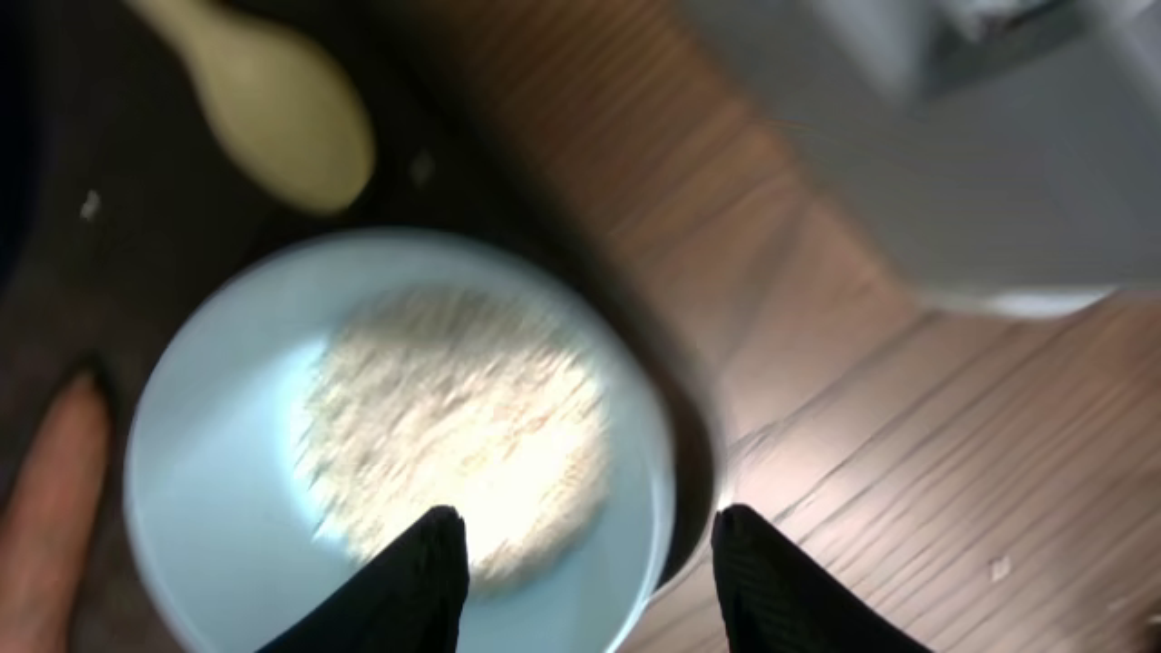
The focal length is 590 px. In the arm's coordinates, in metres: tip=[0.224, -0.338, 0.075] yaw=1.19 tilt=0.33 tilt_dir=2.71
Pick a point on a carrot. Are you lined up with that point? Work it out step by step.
Carrot: pixel (46, 526)
Where the gripper would land: (577, 412)
Offset right in the image: about -0.155 m
Offset up in the image: about -0.035 m
Image right, in the arm's axes = (cos(yaw), sin(yaw)) = (cos(1.19), sin(1.19)) = (0.372, 0.928)
Image up, in the arm's axes = (-sin(yaw), cos(yaw)) = (-0.928, 0.372)
Move = offset right * image right + offset up * image up = -0.155 * (0.372, 0.928) + (-0.035) * (-0.928, 0.372) = (-0.025, -0.157) m
Target = tip + move = (0.224, -0.338) + (-0.025, -0.157) = (0.199, -0.495) m
Length of the move = sqrt((-0.025)^2 + (-0.157)^2) = 0.159 m
Lined up (within 0.02 m)? 0.159 >= 0.02, so no
